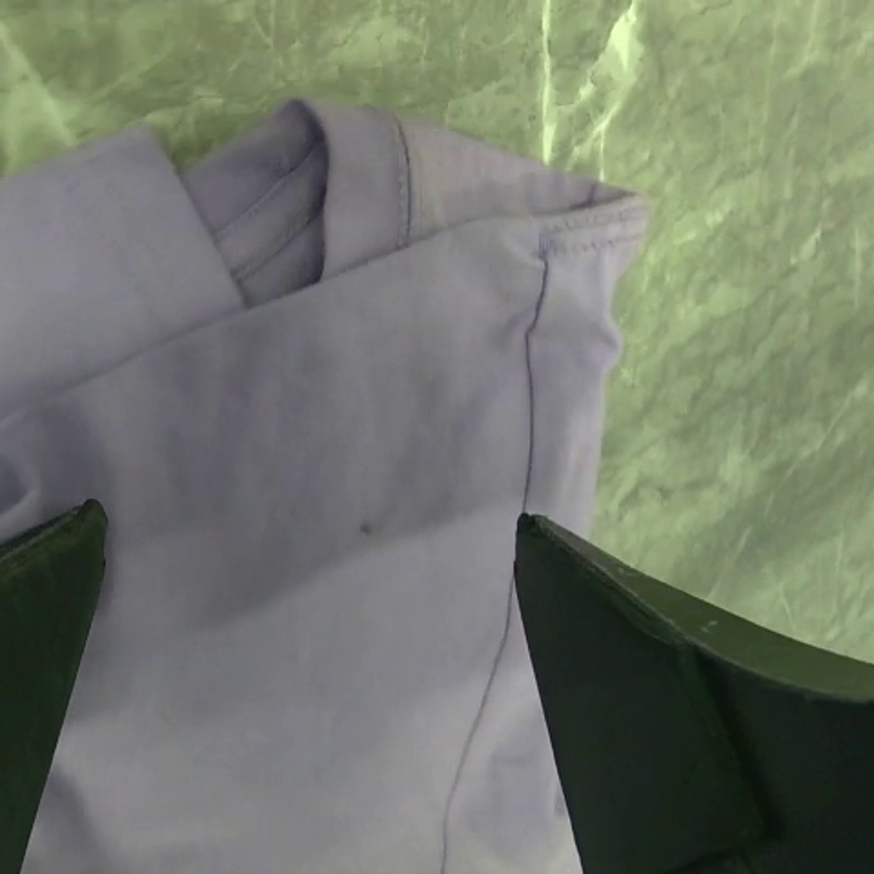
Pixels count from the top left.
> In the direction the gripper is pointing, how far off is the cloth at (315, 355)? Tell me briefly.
37 mm along the approach axis.
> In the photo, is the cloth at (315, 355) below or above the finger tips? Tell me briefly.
The cloth at (315, 355) appears above the finger tips in the photo.
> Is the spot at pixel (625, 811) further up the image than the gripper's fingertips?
No.
